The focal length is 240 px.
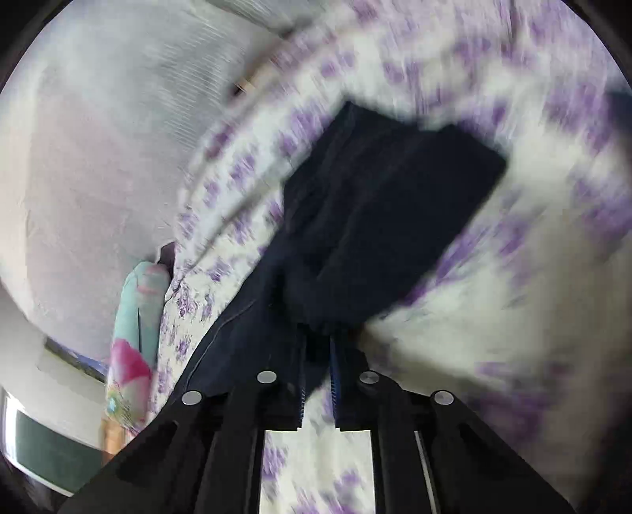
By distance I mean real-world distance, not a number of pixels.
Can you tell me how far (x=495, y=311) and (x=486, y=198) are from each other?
55 millimetres

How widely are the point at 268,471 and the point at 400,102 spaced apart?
0.922ft

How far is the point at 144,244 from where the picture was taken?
0.529 m

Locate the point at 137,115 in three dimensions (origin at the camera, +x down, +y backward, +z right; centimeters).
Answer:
(-27.3, -28.0, -32.1)

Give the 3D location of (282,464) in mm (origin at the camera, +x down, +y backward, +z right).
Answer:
(122, -115, -22)

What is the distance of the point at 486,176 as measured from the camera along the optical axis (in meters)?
0.093

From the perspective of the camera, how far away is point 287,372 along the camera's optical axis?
0.083 meters

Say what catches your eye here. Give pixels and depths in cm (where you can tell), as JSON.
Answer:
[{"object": "sheet", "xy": [493, 316], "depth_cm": 7.4}, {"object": "pants", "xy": [379, 206]}, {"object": "quilt", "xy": [134, 336], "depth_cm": 40.5}]

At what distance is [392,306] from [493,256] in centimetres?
5.3

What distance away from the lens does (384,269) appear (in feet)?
0.379

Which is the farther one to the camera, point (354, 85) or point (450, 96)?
point (354, 85)

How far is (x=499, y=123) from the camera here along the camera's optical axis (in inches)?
3.58

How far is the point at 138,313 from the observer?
0.441m

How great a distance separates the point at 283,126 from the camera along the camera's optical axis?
0.744ft

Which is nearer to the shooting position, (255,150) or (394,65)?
(394,65)

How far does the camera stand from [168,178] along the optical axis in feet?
1.319

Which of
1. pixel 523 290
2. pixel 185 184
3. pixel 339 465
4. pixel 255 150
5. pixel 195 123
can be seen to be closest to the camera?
pixel 523 290

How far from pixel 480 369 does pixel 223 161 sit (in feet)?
1.147
